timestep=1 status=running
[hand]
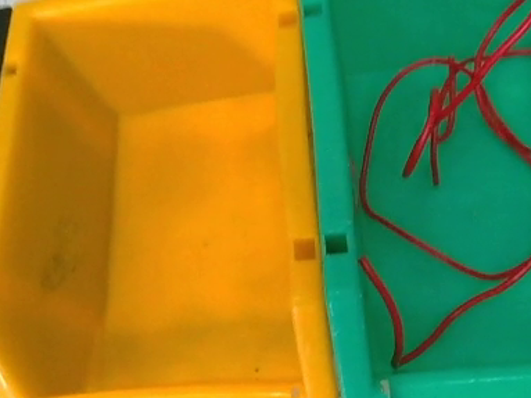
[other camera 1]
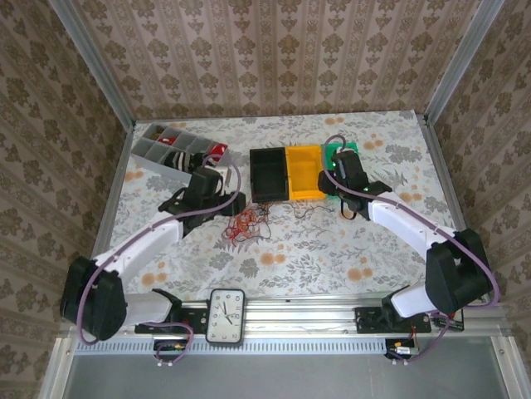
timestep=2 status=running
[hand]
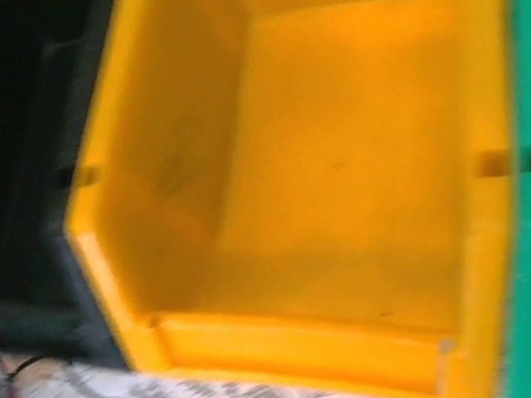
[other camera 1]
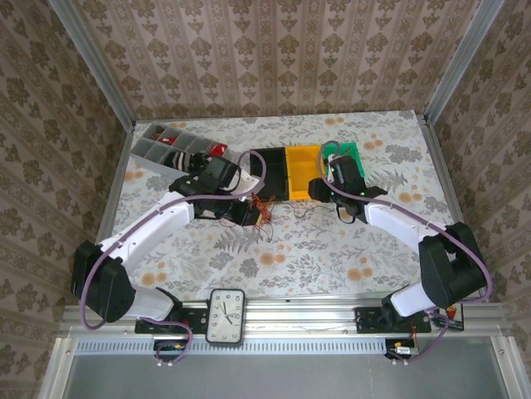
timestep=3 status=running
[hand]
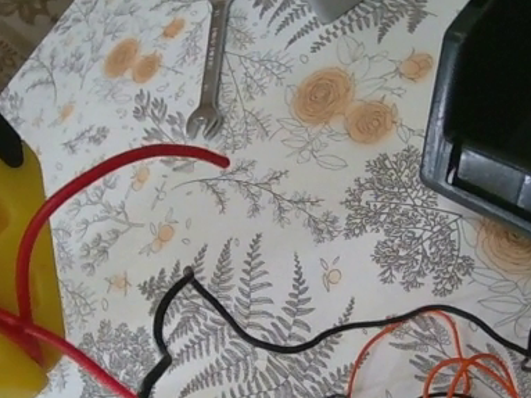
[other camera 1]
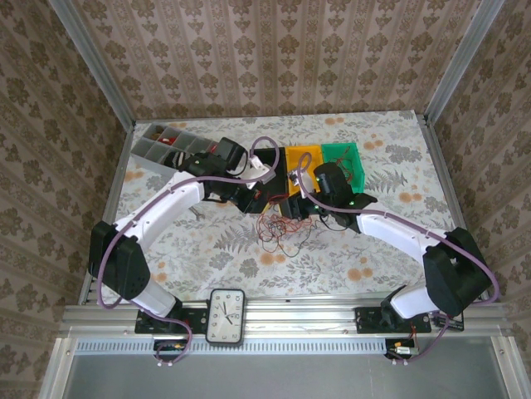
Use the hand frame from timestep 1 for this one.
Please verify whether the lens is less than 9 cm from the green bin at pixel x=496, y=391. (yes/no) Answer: No.
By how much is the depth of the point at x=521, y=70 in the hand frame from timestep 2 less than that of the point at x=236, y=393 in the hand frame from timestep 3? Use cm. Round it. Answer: 14 cm.
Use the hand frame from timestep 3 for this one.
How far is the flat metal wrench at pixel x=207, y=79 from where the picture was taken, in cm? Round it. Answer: 39 cm.
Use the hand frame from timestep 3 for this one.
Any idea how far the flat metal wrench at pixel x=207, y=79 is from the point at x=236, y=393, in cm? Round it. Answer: 22 cm.
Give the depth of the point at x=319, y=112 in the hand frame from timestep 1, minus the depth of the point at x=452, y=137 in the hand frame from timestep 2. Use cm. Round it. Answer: -3 cm.
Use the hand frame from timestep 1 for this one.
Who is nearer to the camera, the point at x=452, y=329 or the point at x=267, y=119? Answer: The point at x=452, y=329.
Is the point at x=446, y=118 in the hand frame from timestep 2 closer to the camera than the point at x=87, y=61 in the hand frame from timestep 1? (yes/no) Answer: Yes.
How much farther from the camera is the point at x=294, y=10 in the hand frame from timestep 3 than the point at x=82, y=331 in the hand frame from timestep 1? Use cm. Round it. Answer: 15 cm.
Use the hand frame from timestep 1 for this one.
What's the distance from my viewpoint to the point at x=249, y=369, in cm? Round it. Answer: 23 cm.
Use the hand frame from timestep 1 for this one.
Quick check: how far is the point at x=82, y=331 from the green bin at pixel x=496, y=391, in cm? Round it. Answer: 16 cm.
